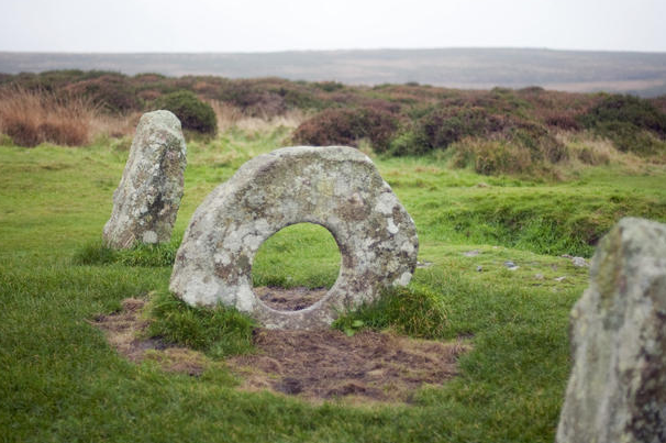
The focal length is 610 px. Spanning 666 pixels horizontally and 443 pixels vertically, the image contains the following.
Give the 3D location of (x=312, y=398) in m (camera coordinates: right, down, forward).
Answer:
(-0.21, 1.78, 6.20)

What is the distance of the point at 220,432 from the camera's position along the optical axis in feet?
17.6

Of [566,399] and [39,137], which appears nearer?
[566,399]

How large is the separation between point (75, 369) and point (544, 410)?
4.71m

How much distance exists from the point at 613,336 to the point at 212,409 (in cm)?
354

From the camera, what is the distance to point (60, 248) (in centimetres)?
1222

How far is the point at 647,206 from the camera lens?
1364cm

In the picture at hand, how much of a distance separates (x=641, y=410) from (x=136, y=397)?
171 inches

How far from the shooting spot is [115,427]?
5360mm

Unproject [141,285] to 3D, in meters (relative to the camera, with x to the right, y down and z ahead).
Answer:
(-2.91, 0.97, 9.29)

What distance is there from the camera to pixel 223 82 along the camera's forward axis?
1638 inches

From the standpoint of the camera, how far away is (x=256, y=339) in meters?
7.55

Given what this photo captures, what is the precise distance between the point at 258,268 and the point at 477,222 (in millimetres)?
5804

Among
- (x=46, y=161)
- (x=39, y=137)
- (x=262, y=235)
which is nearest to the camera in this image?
(x=262, y=235)

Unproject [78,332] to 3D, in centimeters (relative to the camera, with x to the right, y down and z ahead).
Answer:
(-303, 132, 730)

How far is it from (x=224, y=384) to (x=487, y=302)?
419 cm

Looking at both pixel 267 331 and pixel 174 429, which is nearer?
pixel 174 429

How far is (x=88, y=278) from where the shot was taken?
30.9 ft

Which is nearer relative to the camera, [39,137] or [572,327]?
[572,327]

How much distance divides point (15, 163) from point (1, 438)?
16.1 metres

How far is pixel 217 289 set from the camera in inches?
301

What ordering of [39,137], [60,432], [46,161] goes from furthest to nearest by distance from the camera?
1. [39,137]
2. [46,161]
3. [60,432]

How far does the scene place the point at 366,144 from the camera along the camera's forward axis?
24.7 metres
